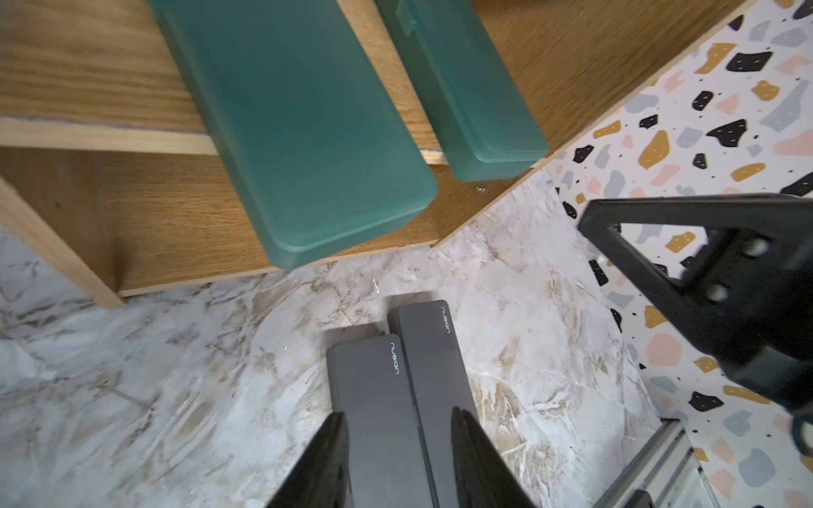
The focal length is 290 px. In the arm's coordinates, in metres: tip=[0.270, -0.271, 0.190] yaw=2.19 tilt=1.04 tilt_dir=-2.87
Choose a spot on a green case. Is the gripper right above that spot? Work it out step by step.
Green case: pixel (492, 140)
Spot straight below the gripper: (291, 424)
Gap right in the image ≈ 0.044 m
Gap up in the image ≈ 0.129 m
Image right, in the arm's axes = (cos(yaw), sin(yaw)) = (cos(2.19), sin(2.19)) = (-0.580, 0.814)
Image up, in the arm's axes = (-sin(yaw), cos(yaw)) = (-0.814, -0.580)
Move = gap right × image right + gap up × image up = 0.044 × (-0.580, 0.814) + 0.129 × (-0.814, -0.580) = (-0.131, -0.039) m
Target = tip + move = (0.270, -0.271) + (-0.131, -0.039) = (0.139, -0.310) m
Distance to move = √((-0.131)² + (-0.039)²) = 0.137 m
Lined up (within 0.02 m)? 0.137 ≥ 0.02, so no
